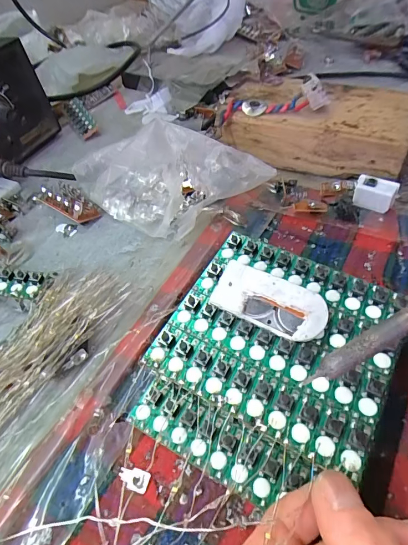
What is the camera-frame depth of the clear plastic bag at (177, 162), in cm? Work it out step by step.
Opposite edges: (72, 168), (276, 172)
True span across the view ≈ 14.3 cm
Span in the image = √((276 - 72)² + (172 - 168)²) = 204 px
Focal length ≈ 360 px
Distance from the camera = focal length × true span / span in the image = 360 × 14.3 / 204 = 25.2 cm
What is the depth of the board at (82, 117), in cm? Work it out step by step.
Opposite edges: (70, 100), (91, 138)
True span across the view ≈ 4.3 cm
Span in the image = √((91 - 70)² + (138 - 100)²) = 43 px
Distance from the camera = focal length × true span / span in the image = 360 × 4.3 / 43 = 36.0 cm
